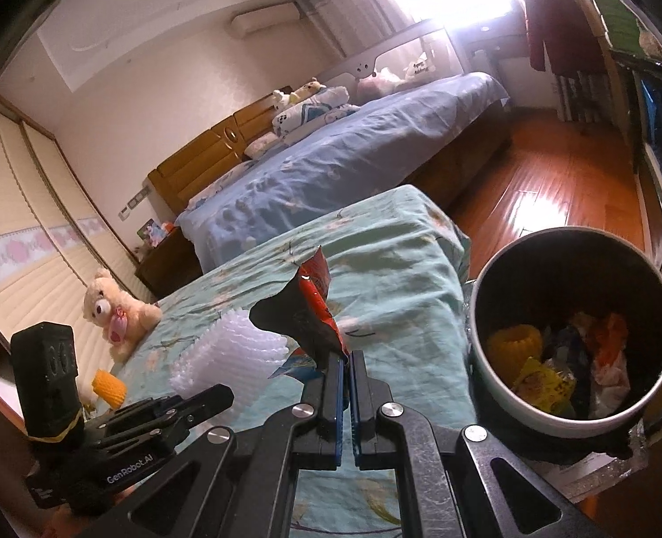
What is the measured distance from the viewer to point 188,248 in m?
2.064

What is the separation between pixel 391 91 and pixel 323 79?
748mm

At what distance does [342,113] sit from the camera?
64.65 inches

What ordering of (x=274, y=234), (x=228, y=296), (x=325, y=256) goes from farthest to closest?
1. (x=274, y=234)
2. (x=228, y=296)
3. (x=325, y=256)

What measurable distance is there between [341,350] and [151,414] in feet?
0.565

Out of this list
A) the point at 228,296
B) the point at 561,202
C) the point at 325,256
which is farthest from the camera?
the point at 561,202

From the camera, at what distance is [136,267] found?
1948 mm

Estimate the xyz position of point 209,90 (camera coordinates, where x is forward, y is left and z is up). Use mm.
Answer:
(2092, 1211, 1783)

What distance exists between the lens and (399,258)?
26.5cm

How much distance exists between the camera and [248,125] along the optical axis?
92.72 inches

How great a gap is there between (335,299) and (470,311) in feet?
0.433

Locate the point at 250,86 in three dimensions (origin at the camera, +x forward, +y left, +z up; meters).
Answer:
(2.299, 0.848, 1.913)

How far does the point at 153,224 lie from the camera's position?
6.416 ft

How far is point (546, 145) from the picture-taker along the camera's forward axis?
3.744 ft

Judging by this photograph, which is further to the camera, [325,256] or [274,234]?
[274,234]

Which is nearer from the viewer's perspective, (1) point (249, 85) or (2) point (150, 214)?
(2) point (150, 214)

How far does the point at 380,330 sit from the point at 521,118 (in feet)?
7.952

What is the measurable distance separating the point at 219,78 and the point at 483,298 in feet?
9.869

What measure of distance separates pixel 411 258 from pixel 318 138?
1126 millimetres

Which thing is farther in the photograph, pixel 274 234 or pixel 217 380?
pixel 274 234

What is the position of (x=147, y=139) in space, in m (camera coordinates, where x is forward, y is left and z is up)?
(1.891, 1.695, 1.222)

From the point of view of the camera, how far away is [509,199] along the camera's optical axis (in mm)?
977

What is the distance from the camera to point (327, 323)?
4.80 inches
